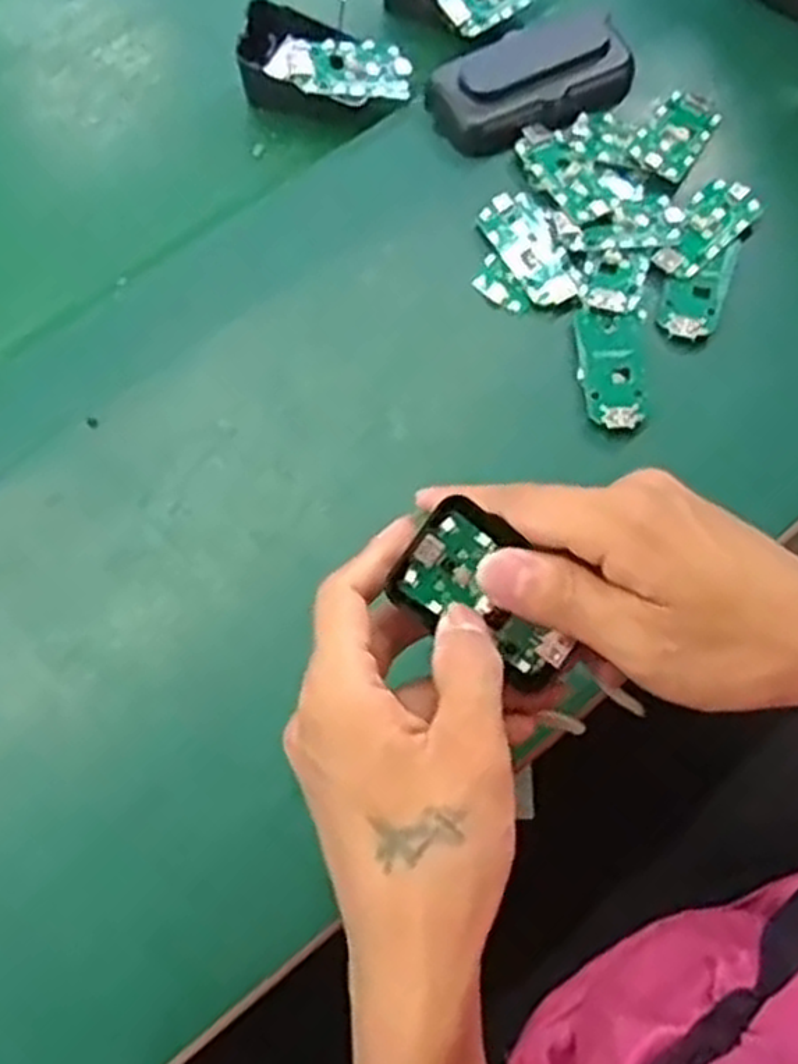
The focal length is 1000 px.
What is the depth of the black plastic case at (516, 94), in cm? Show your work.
Edge pixels: (432, 121), (626, 44)
Actual span ≈ 10.8 cm
Span in the image = √((626 − 432)² + (121 − 44)²) = 209 px
Distance = focal length × actual span ÷ span in the image = 1000 × 10.8 ÷ 209 = 51.7 cm
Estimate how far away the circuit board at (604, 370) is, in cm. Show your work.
Edge pixels: (606, 312), (612, 431)
Actual span ≈ 5.7 cm
Span in the image = √((612 − 606)² + (431 − 312)²) = 119 px
Distance = focal length × actual span ÷ span in the image = 1000 × 5.7 ÷ 119 = 47.9 cm
